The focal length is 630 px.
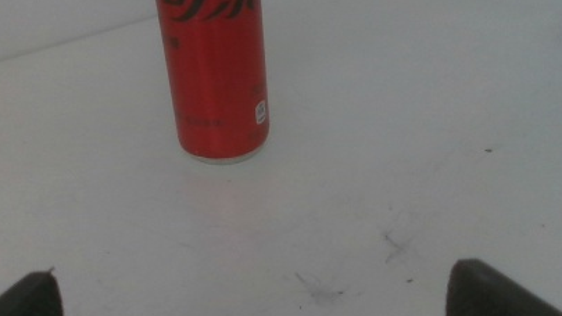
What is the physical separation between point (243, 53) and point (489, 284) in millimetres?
240

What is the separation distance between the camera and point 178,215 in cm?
34.5

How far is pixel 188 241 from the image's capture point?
0.32 meters

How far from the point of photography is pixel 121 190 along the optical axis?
0.37m

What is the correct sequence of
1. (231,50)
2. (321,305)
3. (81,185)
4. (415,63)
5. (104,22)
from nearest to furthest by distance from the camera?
(321,305) → (231,50) → (81,185) → (415,63) → (104,22)

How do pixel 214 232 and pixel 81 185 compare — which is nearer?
pixel 214 232

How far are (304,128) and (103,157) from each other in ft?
0.44

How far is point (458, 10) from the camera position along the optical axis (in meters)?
0.57

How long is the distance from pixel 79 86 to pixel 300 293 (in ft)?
0.94

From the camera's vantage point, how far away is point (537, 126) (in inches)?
15.79

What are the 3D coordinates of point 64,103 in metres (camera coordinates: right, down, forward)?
(-0.165, -0.042, 0.469)

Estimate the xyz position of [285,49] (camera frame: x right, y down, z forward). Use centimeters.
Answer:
(0.3, -9.2, 52.9)

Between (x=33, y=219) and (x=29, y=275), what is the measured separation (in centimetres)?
24.8

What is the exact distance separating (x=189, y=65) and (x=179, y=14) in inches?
1.13

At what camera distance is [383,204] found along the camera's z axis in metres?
0.35

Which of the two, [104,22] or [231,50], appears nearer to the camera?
[231,50]

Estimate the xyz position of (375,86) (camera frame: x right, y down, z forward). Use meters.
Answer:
(0.068, -0.052, 0.462)

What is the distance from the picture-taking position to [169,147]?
410mm

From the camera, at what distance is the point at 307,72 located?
489 millimetres

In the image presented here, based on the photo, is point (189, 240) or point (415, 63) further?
point (415, 63)

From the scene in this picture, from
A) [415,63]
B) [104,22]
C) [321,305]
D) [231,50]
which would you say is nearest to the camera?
[321,305]

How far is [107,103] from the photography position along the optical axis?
18.41 inches

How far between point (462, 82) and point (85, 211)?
275 millimetres
